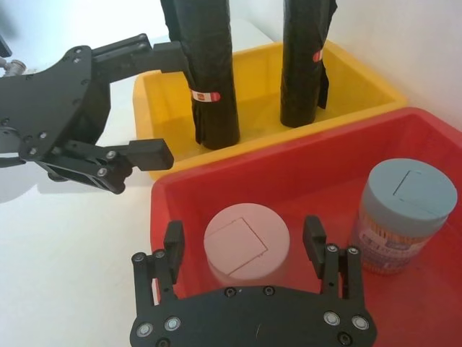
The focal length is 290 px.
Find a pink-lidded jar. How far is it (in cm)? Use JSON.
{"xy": [247, 242], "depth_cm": 15.8}
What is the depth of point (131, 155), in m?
0.142
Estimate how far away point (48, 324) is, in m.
0.221
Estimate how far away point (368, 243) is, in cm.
19.8
